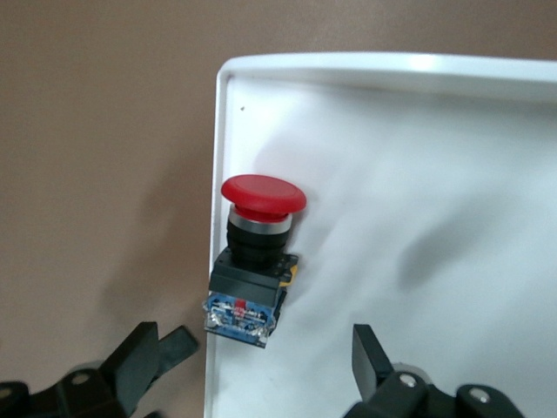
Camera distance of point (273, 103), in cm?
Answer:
21.3
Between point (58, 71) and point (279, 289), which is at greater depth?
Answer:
point (58, 71)
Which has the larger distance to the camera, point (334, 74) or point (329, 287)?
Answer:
point (329, 287)
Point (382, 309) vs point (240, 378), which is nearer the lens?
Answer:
point (382, 309)
